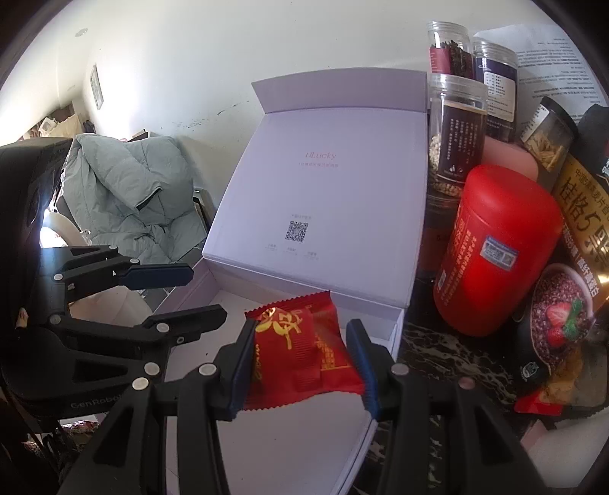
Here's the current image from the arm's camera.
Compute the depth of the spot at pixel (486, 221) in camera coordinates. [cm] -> Looks like 13.1 cm.
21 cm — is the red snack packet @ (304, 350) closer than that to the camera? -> yes
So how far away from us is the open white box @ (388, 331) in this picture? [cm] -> It's about 20.0 cm away.
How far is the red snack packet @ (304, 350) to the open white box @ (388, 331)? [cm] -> Just about 13.4 cm.
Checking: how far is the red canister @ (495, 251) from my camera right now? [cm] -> 13.1 cm, roughly.
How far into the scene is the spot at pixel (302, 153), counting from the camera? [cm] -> Somewhere near 24.4 cm.
